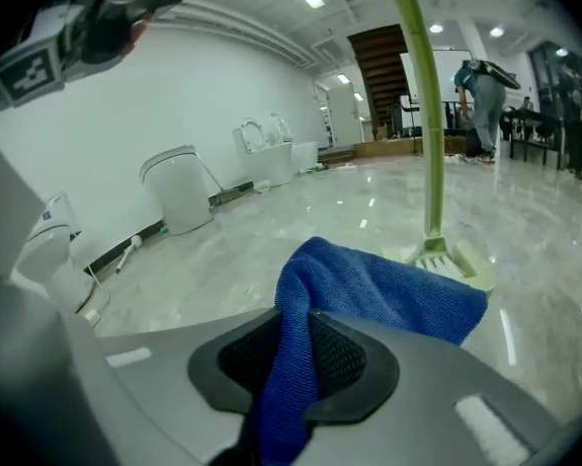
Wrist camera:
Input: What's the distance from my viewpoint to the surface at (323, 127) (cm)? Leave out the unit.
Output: 366
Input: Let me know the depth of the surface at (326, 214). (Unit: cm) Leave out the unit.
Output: 53
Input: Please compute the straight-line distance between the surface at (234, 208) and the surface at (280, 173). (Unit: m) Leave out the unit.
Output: 0.62
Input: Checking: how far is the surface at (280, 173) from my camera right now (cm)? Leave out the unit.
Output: 145
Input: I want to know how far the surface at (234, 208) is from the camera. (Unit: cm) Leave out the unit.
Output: 110
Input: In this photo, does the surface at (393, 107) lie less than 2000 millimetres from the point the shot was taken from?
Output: nope
